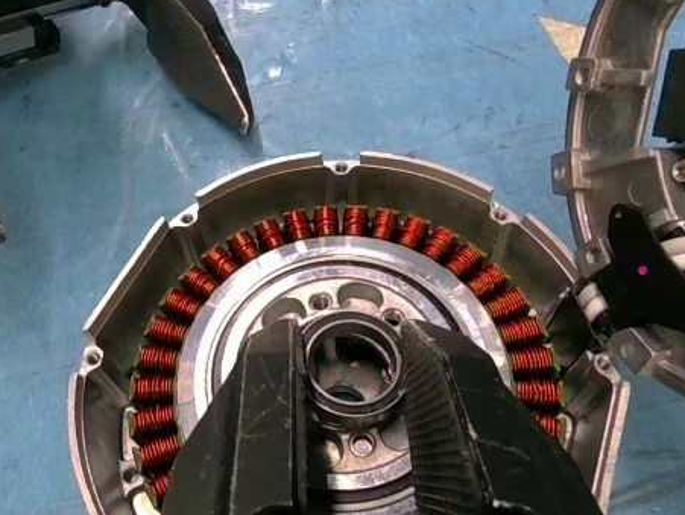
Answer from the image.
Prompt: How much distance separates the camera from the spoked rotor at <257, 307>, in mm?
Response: 117 mm

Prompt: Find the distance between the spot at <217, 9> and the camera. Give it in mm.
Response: 213 mm

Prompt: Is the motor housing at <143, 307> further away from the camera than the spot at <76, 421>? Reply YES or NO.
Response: YES

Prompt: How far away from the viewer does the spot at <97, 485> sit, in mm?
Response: 96 mm

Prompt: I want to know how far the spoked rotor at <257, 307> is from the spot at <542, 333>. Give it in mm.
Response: 54 mm

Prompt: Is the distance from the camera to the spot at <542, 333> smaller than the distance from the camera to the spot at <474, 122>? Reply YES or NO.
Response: YES

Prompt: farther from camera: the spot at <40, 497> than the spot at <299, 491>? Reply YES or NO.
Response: YES

